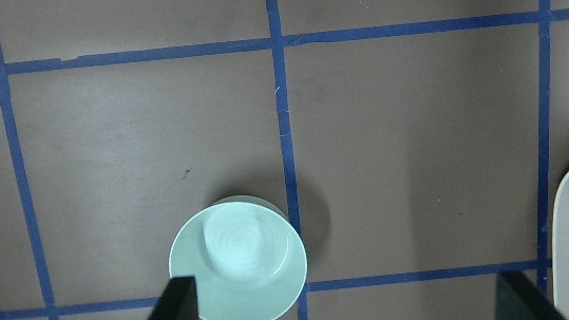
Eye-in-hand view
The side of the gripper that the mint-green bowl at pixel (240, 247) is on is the left.
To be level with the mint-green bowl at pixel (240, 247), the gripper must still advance 30 centimeters.
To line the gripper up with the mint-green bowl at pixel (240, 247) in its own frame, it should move 8 centimeters to the left and 10 centimeters down.
